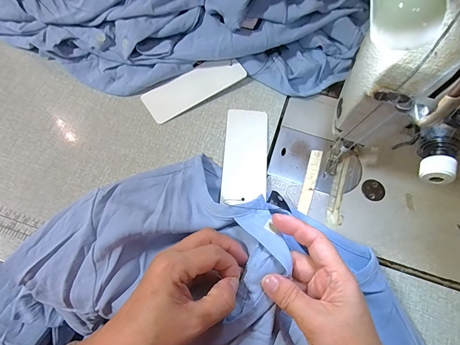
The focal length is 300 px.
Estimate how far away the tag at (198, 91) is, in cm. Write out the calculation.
Edges: (148, 112), (239, 63)
Real size ≈ 11.9 cm
Size in pixels = √((239 - 148)² + (112 - 63)²) = 103 px
Depth = focal length · real size / size in pixels = 300 · 11.9 / 103 = 34.7 cm
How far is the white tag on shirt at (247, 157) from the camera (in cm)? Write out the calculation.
Edges: (246, 110), (243, 203)
Real size ≈ 10.0 cm
Size in pixels = √((246 - 243)² + (203 - 110)²) = 93 px
Depth = focal length · real size / size in pixels = 300 · 10.0 / 93 = 32.3 cm
